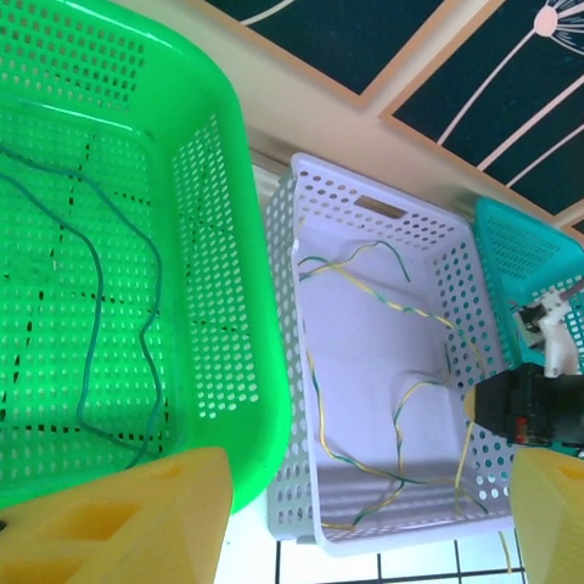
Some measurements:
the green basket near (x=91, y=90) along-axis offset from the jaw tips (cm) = 36.1
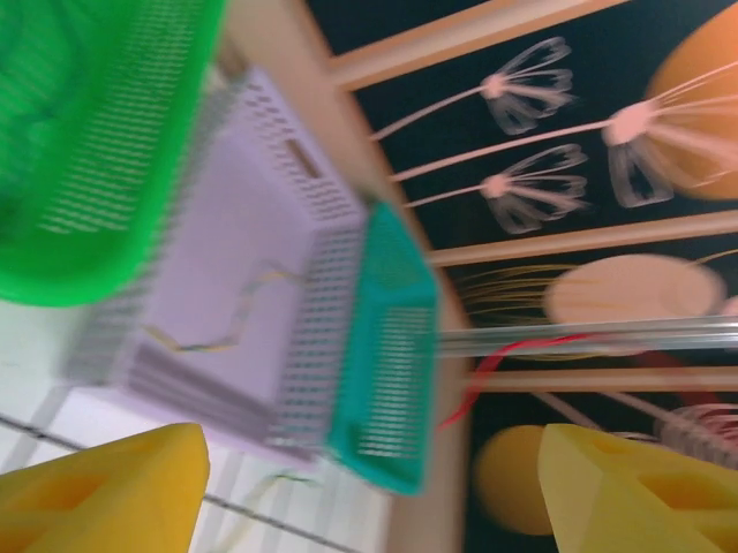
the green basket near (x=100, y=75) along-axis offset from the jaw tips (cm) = 32.1
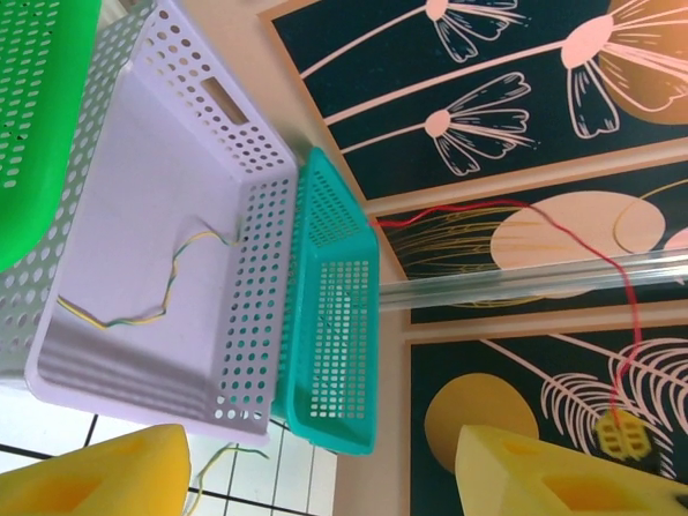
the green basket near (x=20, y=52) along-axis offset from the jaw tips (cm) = 22.9
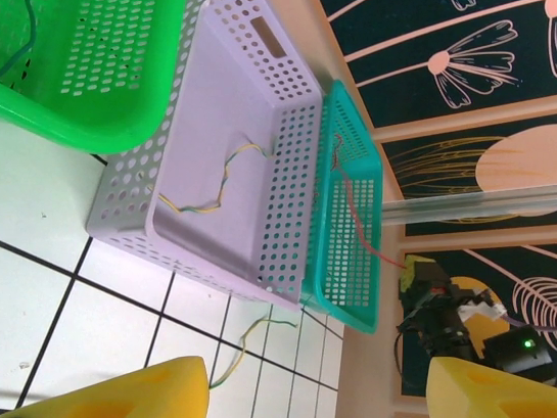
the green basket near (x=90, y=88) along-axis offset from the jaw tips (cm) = 24.0
